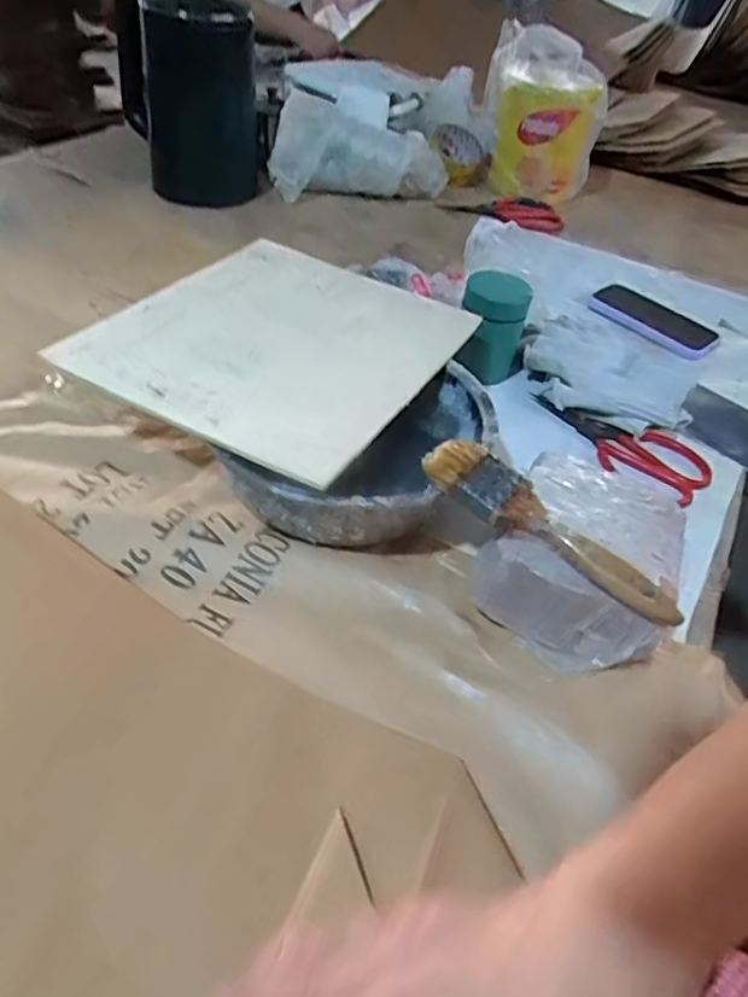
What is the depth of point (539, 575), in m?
0.439
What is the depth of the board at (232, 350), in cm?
54.5
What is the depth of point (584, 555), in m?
0.405
